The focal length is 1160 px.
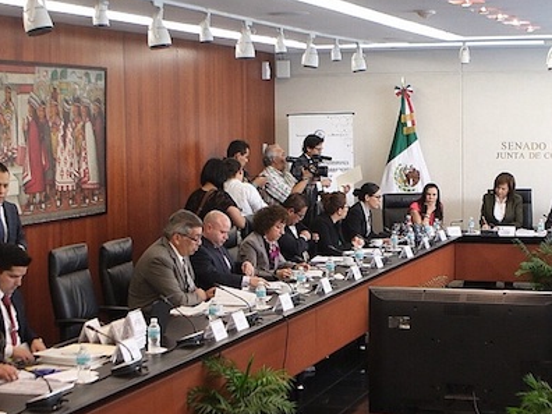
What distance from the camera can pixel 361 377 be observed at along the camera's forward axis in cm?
818

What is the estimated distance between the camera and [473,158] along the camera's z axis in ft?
45.8

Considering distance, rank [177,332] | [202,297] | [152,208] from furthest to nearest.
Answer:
[152,208] > [202,297] > [177,332]

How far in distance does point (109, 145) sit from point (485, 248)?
12.8 feet

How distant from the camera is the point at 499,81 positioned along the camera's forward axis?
13.8m

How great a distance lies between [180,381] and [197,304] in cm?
143

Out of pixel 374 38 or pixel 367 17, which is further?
pixel 374 38

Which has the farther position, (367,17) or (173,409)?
(367,17)

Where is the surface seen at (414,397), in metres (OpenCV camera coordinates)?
(0.69, 0.96, 5.78)

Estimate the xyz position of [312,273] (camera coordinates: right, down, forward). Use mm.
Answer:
(255, 462, 8028)

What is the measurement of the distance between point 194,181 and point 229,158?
4.81 feet

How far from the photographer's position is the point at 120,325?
5274 millimetres

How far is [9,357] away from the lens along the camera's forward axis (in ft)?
17.1

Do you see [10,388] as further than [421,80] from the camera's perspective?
No

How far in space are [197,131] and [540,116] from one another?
434cm

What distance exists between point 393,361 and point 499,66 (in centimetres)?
858

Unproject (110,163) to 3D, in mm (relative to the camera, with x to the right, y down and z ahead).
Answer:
(-1446, -377, 10331)

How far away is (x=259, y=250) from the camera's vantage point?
810cm

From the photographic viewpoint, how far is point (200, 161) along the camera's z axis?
11.9m

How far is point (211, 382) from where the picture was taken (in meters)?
5.58

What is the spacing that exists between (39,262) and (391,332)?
428cm

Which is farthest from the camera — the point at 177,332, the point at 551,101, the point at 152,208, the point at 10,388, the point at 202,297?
the point at 551,101

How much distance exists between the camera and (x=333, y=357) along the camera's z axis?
28.8 feet
